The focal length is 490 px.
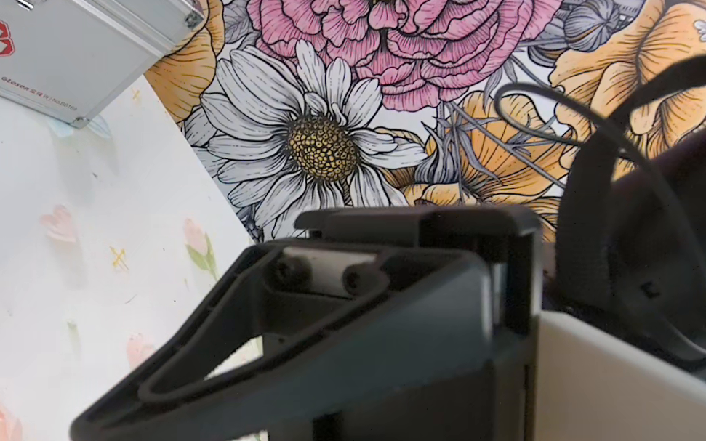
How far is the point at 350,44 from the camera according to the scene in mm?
665

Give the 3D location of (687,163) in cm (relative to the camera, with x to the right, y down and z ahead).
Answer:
(8.7, -1.3, 17.1)

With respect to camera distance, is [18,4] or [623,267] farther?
[18,4]

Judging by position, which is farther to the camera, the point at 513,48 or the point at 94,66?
the point at 513,48

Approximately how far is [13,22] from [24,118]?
0.089 m

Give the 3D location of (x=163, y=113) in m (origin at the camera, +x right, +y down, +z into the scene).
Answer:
(-0.243, -0.130, 0.607)

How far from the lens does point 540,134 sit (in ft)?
2.322

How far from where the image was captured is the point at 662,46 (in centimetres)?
66.3

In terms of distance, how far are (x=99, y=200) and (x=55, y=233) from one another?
0.072 meters

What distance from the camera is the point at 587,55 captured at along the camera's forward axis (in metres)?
0.669

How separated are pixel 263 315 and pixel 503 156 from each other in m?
0.630

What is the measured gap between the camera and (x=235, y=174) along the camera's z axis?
738 mm

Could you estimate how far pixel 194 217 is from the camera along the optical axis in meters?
0.575

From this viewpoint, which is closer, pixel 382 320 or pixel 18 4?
pixel 382 320

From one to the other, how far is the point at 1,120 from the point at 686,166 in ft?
1.385

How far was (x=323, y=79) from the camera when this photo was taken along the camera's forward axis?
683 mm

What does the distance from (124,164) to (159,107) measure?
0.460ft

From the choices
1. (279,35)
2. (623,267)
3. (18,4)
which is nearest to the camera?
(623,267)

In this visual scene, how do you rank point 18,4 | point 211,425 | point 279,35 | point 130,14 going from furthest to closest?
point 279,35
point 130,14
point 18,4
point 211,425

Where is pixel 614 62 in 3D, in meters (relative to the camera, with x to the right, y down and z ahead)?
(0.268, -0.155, 0.672)

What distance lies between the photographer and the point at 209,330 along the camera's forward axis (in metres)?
0.110

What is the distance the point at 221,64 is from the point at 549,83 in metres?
0.397

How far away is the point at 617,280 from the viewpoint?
0.175m
